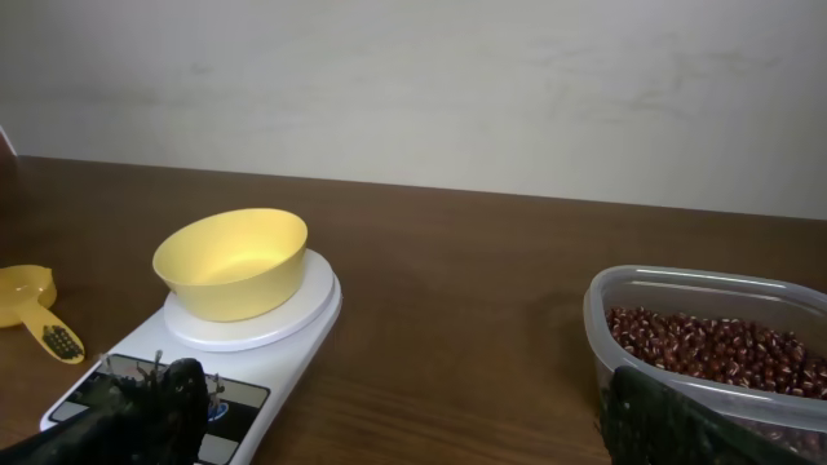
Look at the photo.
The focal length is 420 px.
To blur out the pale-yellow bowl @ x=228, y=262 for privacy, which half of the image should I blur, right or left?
Left.

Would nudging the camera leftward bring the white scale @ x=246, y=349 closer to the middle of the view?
Yes.

